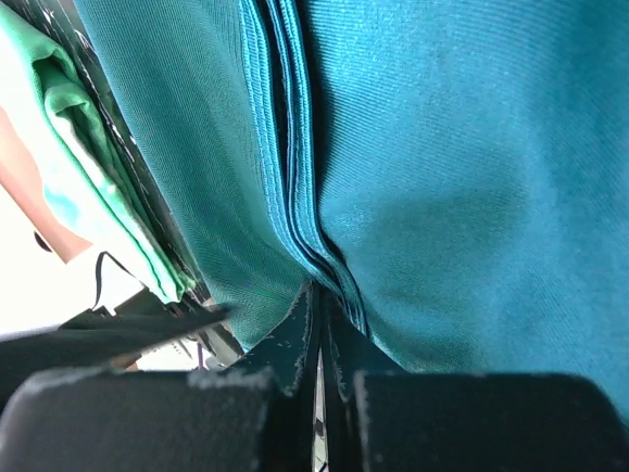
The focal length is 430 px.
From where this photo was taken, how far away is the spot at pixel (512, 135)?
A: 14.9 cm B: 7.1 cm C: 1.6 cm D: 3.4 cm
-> B: 7.1 cm
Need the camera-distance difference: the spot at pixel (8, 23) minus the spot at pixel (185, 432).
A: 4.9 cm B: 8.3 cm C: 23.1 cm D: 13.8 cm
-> C: 23.1 cm
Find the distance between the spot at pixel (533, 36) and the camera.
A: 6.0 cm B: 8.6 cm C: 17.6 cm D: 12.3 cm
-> A: 6.0 cm
